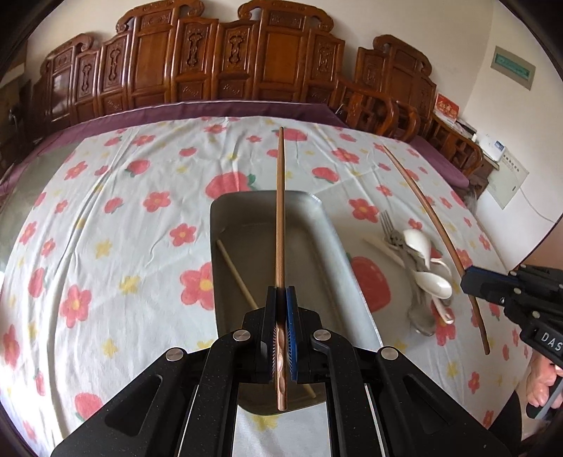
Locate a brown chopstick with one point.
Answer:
(280, 211)

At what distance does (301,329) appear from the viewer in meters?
0.084

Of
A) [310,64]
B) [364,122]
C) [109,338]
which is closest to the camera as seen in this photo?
[109,338]

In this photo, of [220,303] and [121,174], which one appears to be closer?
[220,303]

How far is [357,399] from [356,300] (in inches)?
5.52

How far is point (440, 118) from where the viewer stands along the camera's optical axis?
1.072m

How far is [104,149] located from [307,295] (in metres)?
0.533

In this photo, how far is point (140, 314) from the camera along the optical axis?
0.578ft

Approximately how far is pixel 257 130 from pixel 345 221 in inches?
12.28

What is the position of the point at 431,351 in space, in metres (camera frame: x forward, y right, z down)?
(0.195, 0.188, 0.140)

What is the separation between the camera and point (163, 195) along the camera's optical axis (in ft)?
0.924

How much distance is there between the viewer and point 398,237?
11.71 inches

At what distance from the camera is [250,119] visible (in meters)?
0.495

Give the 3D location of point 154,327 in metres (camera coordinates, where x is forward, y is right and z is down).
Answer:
(0.172, -0.124, 0.086)

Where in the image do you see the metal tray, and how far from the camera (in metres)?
(318, 225), 0.246 metres

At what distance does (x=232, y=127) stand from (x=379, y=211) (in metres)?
0.369

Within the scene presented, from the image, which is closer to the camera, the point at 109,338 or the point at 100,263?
the point at 109,338

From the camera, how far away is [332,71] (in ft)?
3.045

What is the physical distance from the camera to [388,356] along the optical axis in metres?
0.063

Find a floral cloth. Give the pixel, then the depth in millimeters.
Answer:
(106, 229), 227 millimeters
